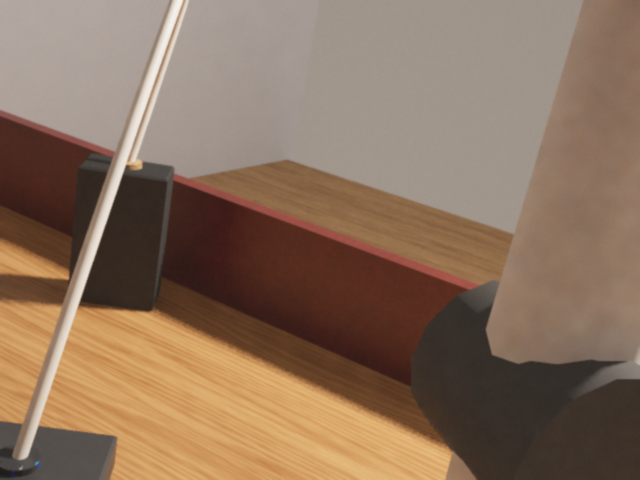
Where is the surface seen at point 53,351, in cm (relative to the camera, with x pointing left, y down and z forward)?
(17.4, 7.3, 55.5)

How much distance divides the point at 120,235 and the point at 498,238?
383.8cm

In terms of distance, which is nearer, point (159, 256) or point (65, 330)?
point (65, 330)

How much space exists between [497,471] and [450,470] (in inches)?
2.60

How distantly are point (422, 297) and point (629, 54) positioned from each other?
43.9 cm

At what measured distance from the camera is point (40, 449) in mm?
567

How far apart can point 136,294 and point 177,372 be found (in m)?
0.127

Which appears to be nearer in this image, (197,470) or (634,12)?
(634,12)

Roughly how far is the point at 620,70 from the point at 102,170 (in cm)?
55.4

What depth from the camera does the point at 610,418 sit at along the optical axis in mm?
384

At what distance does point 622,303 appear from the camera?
0.383 metres

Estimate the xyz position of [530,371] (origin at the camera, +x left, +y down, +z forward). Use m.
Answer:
(-0.098, 0.061, 0.397)

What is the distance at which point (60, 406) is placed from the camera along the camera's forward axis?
2.191 ft

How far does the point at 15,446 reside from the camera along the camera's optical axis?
21.59 inches

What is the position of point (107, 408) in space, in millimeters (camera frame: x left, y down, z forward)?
(169, 134, 677)

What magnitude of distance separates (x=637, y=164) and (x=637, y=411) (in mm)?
114

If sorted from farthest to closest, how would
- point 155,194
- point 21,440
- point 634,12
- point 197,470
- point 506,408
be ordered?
point 155,194 → point 197,470 → point 21,440 → point 506,408 → point 634,12

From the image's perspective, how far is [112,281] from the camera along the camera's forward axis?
83.9 cm

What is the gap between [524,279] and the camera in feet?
1.319

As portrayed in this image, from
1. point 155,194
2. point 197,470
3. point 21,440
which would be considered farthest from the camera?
point 155,194

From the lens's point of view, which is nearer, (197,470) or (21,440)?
(21,440)

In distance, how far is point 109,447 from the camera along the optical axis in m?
0.583

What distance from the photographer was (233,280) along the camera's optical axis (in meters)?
0.887
